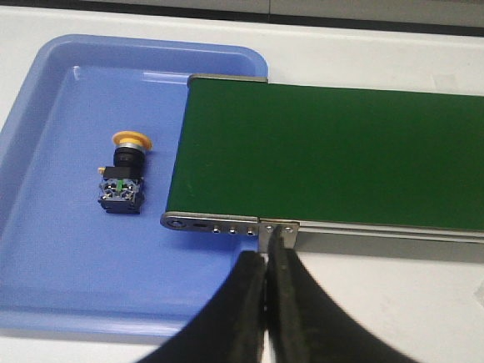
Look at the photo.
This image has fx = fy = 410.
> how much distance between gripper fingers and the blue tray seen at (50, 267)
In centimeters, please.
32.1 cm
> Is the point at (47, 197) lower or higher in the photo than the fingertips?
Higher
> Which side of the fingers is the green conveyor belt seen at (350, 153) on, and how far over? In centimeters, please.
7.9 cm to the right
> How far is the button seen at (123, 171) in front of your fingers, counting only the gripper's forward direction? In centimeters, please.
27.3 cm
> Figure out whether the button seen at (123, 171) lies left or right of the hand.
Left
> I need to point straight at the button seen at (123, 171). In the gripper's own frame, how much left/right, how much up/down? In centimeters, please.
13.1 cm to the left, then 5.4 cm down
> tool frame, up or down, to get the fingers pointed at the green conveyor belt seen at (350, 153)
Down
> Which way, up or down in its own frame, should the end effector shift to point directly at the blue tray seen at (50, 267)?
Down
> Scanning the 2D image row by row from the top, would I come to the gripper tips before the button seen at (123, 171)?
No
